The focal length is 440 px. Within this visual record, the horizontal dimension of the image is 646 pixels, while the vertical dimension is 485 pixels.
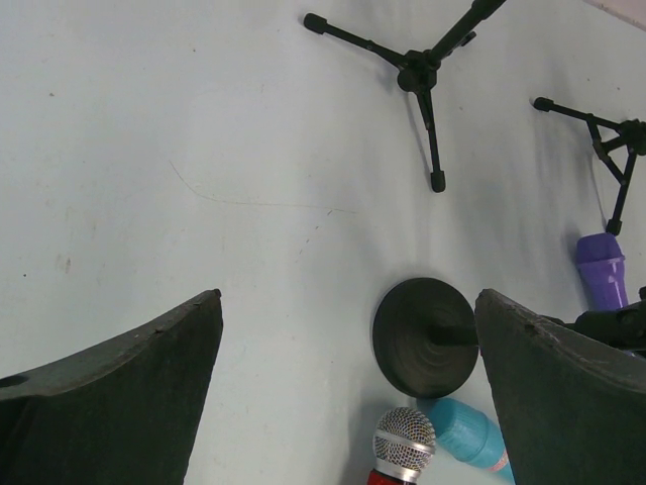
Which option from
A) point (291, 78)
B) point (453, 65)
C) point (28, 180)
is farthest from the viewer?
point (453, 65)

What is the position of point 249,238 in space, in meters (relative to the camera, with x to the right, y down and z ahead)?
(-0.059, -0.003, 0.362)

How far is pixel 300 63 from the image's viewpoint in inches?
16.40

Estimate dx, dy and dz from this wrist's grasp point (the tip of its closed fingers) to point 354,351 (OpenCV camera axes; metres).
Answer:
(0.019, 0.075, 0.226)

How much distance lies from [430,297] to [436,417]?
0.10 m

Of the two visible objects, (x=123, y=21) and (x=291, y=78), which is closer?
(x=123, y=21)

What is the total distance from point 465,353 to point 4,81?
42.8 centimetres

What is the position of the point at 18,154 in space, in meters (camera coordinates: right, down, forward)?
(-0.212, -0.062, 0.316)

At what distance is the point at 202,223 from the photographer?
35.1 centimetres

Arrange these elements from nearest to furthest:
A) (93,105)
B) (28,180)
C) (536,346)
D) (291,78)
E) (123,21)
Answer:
(536,346)
(28,180)
(93,105)
(123,21)
(291,78)

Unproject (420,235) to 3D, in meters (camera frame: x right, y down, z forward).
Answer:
(0.097, -0.006, 0.425)

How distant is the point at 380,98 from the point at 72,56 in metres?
0.27

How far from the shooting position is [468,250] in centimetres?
44.3

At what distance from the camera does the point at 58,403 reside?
0.228 ft

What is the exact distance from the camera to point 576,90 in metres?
0.57

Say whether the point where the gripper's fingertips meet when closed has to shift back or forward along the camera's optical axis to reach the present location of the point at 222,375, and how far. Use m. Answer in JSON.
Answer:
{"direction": "forward", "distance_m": 0.184}

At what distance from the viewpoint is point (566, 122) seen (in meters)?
0.55

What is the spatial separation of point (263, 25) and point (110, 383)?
39.9 cm

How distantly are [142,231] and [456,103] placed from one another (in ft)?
1.16

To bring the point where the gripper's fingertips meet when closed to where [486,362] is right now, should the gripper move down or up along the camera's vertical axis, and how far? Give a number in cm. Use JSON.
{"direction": "down", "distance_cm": 1.8}

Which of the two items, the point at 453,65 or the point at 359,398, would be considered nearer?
the point at 359,398

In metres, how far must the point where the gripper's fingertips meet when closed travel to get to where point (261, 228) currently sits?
0.23

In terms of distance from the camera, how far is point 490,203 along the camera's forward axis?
0.47m

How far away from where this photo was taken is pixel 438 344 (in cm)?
38.4

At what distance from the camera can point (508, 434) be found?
0.12 metres

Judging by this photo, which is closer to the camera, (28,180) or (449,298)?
(28,180)

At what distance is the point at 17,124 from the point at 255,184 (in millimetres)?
171
